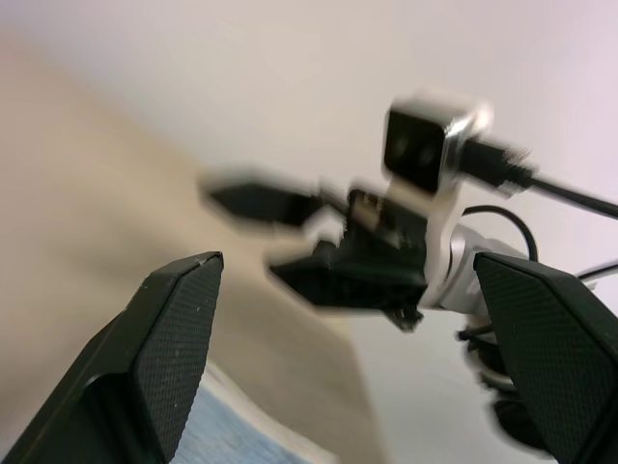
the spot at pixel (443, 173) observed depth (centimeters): 17.7
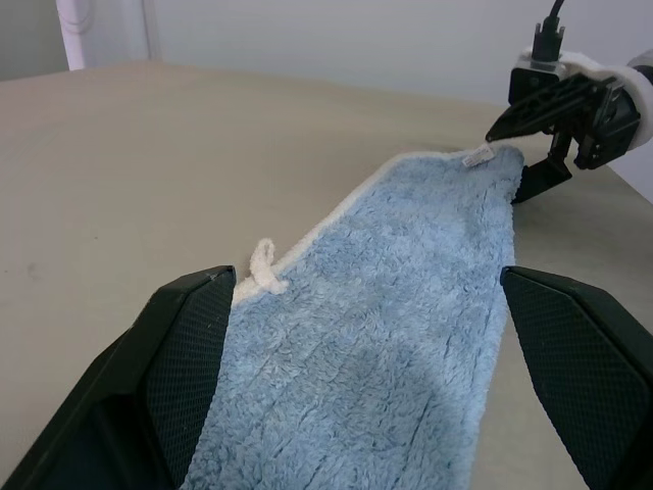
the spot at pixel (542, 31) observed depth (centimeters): 28.5
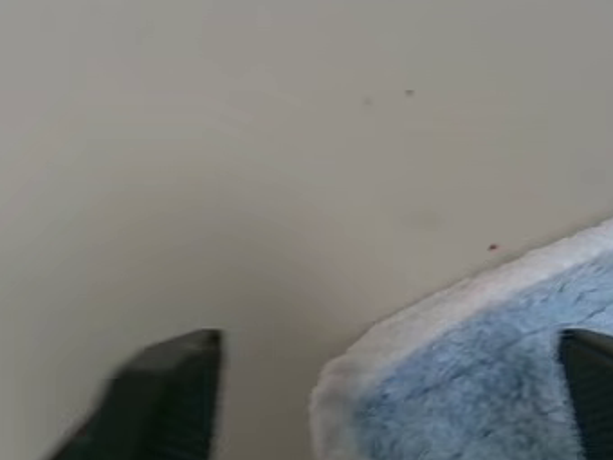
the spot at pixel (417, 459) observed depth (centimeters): 10.0
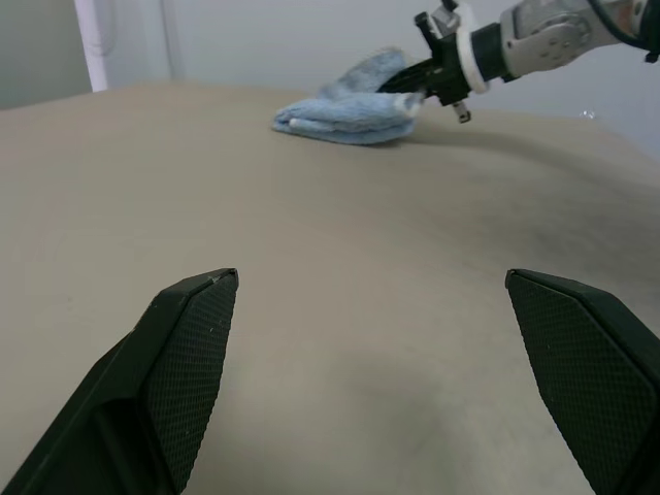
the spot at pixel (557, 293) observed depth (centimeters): 8.2
